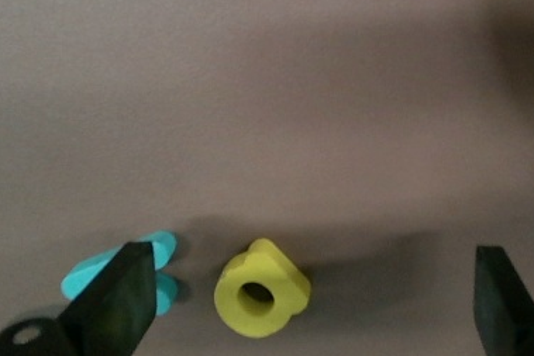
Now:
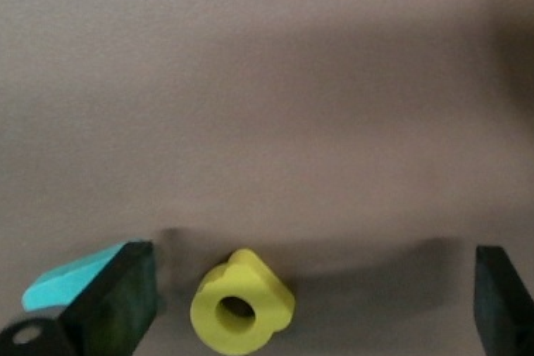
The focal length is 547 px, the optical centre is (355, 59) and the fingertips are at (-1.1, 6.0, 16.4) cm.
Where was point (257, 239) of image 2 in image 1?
[275, 229]
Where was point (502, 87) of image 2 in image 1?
[500, 83]
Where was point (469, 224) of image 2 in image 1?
[473, 212]
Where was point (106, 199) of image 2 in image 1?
[134, 194]
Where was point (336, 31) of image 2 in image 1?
[344, 34]
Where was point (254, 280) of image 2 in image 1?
[273, 267]
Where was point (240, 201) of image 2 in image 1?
[258, 194]
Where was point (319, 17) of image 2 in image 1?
[328, 21]
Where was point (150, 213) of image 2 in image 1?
[175, 206]
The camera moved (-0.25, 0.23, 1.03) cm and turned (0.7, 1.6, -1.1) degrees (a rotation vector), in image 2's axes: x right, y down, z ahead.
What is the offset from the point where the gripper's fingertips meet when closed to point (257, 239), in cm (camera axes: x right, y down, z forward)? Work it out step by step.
Match in image 1: (275, 229)
Lens distortion: small
Without the rotation = (275, 229) rotated by (-0.7, -1.6, 1.1) degrees = (256, 235)
Parallax in y = 235 − 239 = -4 px, too small to triangulate
Depth by eye ≈ 15.4 cm
Right of the camera = (x − centre x) × depth / focal length = (257 − 355) × 15.4 / 547 = -2.8 cm
Down from the camera = (y − centre y) × depth / focal length = (239 − 59) × 15.4 / 547 = 5.1 cm
From the fingertips = (right, down, depth) − fingertips = (-2.8, 5.1, 15.4) − (-1.1, 6.0, 16.4) = (-1.7, -0.9, -1.0) cm
If I closed now, would that point be between the fingertips? yes
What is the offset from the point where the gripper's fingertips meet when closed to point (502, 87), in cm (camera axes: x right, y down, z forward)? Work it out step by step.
Match in image 1: (500, 83)
Lens distortion: small
Without the rotation = (500, 83) rotated by (-0.7, -1.6, 1.1) degrees = (483, 92)
Parallax in x = 483 − 502 = -19 px
Pixels from centre = 483 − 355 = 128 px
Depth = (focal length × move right − pixels from centre × move ahead) / parallax = (547 × (-0.25) − 128 × 1.03) / (-19) = (-136.75 − 131.84) / (-19) = -268.59 / (-19) = 14.1 cm
Right of the camera = (x − centre x) × depth / focal length = (502 − 355) × 14.1 / 547 = 3.8 cm
Down from the camera = (y − centre y) × depth / focal length = (87 − 59) × 14.1 / 547 = 0.7 cm
From the fingertips = (right, down, depth) − fingertips = (3.8, 0.7, 14.1) − (-1.1, 6.0, 16.4) = (4.9, -5.3, -2.3) cm
If I closed now, would that point be between the fingertips? no
